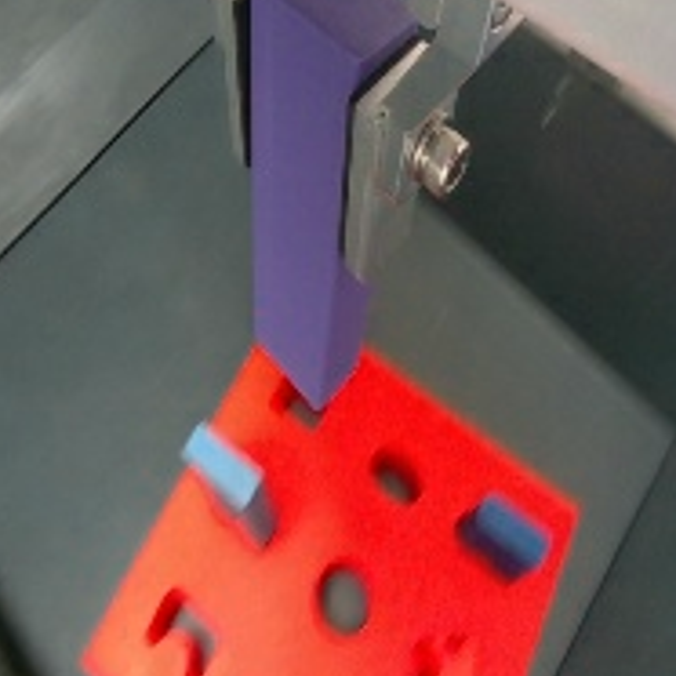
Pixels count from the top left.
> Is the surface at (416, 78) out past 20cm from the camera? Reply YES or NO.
NO
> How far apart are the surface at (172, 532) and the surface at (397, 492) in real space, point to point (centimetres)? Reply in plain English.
It's about 16.2cm.
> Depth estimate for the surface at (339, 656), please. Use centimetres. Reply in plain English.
35.6cm.
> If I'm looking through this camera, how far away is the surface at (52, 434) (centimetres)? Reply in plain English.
Roughly 44.3cm.
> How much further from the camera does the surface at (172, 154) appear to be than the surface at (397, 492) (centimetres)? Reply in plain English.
The surface at (172, 154) sits 10.1cm further back.
